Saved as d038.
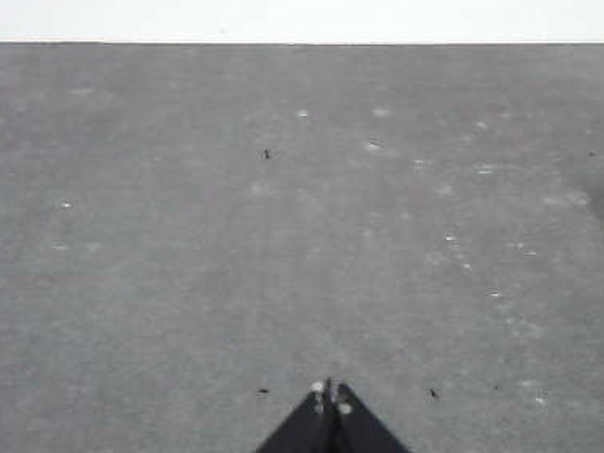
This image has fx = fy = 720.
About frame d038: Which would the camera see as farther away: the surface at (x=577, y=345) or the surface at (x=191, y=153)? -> The surface at (x=191, y=153)
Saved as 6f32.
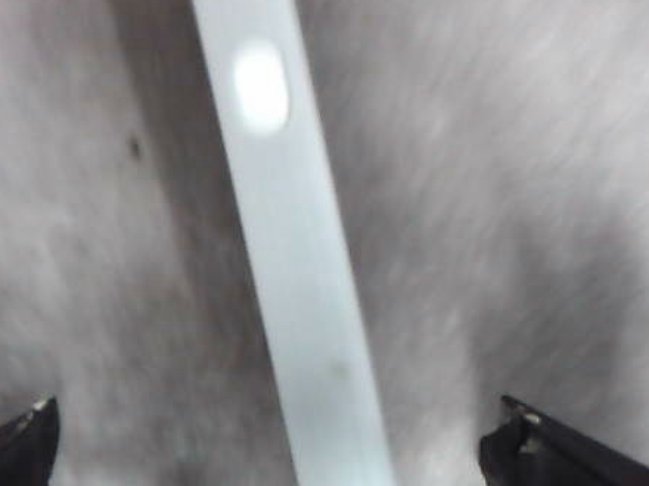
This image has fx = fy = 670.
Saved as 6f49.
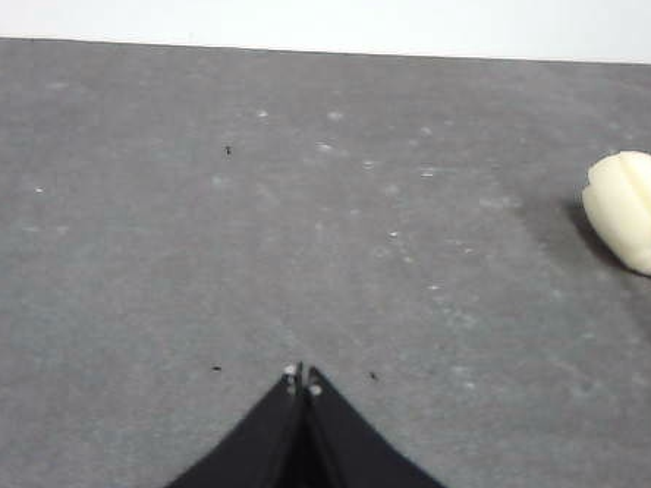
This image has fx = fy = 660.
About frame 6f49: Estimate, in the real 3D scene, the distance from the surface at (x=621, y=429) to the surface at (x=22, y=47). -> ~63.3 cm
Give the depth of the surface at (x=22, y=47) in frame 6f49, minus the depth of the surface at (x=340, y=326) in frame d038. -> 32.4 cm
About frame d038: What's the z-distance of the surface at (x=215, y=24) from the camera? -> ~72.7 cm
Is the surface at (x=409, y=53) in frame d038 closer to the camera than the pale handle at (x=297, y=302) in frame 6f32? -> No
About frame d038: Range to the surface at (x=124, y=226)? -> ~42.1 cm
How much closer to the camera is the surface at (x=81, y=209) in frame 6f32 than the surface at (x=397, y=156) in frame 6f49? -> 38.0 cm
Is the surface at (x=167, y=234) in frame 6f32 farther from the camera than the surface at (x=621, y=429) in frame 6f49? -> No
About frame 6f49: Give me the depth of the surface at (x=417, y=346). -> ~32.8 cm
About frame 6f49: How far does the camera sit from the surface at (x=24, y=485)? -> ~23.9 cm
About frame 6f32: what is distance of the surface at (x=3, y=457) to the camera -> ~10.3 cm
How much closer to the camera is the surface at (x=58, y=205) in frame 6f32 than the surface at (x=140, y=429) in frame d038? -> 14.3 cm
